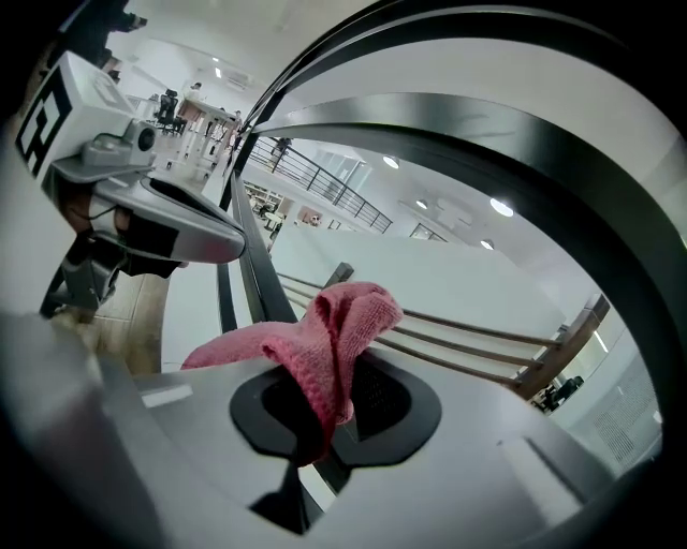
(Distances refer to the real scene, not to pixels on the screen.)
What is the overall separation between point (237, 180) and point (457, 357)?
163.0cm

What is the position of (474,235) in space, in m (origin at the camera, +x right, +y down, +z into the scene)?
(4.546, -1.060, 4.569)

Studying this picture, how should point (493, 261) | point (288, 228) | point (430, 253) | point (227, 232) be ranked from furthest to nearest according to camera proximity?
point (288, 228), point (430, 253), point (493, 261), point (227, 232)

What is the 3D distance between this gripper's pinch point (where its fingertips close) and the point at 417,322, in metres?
1.36

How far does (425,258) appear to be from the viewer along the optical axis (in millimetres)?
1302

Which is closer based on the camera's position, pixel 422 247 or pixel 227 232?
pixel 227 232

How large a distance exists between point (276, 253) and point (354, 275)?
2.00m

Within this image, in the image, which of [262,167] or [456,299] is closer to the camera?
[456,299]

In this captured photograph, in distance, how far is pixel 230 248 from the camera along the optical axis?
0.10 meters

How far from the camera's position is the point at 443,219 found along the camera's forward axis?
4.86 metres

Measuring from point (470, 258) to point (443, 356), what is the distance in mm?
787

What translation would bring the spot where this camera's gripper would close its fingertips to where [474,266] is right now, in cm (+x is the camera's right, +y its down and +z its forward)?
(102.2, -5.2, 92.5)

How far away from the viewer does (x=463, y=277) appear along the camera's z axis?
1077mm

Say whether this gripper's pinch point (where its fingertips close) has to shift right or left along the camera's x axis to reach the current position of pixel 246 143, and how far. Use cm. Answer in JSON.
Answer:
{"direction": "left", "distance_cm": 32.9}

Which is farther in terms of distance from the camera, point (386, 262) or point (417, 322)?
point (386, 262)

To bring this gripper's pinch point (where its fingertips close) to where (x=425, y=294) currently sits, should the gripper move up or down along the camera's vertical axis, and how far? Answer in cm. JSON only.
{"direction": "down", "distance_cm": 17.9}

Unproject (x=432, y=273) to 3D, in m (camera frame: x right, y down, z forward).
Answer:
(0.752, 0.063, 1.247)

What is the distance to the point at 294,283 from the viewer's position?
2.47 m

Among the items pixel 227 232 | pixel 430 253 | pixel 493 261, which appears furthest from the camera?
pixel 430 253

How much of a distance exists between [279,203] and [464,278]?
8741 millimetres

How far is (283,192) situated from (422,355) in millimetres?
4516

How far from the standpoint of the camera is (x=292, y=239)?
2.79 metres

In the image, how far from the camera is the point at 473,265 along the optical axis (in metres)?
1.04

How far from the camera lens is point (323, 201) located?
4779 mm

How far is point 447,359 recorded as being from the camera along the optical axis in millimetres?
1018

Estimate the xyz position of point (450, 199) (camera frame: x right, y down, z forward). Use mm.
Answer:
(3739, -2291, 4744)

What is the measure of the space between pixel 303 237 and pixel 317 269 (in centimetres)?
70.9
